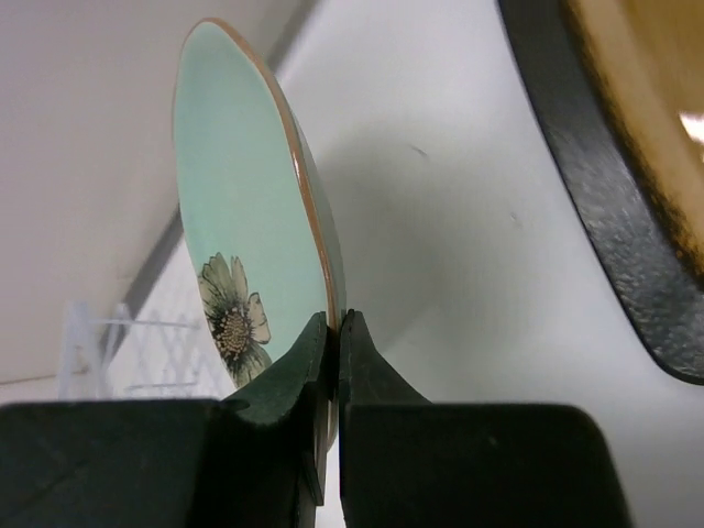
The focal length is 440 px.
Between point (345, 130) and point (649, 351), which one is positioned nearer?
point (649, 351)

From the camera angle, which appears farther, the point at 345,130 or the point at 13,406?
the point at 345,130

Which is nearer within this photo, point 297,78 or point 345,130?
point 345,130

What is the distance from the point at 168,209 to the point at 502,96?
424 millimetres

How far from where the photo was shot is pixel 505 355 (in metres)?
0.207

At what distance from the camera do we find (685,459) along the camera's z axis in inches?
6.09

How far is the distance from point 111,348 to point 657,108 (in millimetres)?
803

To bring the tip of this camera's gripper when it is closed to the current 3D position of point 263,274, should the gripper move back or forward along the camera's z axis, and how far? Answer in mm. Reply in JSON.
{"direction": "forward", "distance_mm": 49}

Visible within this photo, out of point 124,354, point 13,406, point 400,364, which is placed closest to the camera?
point 13,406

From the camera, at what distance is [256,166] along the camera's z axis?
0.584 feet

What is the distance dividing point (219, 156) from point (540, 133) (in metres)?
0.148

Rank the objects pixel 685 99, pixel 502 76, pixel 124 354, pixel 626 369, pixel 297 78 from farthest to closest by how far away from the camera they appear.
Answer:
pixel 124 354, pixel 297 78, pixel 502 76, pixel 626 369, pixel 685 99

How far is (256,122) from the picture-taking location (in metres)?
0.164

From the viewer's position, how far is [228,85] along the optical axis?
0.555 ft

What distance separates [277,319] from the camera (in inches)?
7.68

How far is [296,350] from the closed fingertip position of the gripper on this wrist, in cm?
4.3

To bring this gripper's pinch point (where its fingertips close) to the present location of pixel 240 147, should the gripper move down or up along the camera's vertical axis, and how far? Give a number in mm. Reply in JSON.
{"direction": "up", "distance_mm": 70}

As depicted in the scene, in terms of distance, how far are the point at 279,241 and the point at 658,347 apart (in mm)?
146

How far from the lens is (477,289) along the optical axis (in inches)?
8.66

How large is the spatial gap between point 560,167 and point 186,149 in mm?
178

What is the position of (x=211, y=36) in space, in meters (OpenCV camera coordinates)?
(-0.054, -0.087, 0.163)

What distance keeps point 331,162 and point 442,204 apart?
0.347 feet

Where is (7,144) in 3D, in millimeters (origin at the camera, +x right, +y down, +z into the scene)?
(-305, -108, 378)

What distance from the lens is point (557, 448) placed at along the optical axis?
1.22 inches

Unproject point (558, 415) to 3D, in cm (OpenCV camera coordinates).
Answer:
(1.6, 1.1, 3.3)

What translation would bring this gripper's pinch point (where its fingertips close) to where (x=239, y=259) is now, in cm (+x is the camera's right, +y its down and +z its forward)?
(-5.1, -2.3, 6.5)

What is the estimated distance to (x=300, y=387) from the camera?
0.084 m
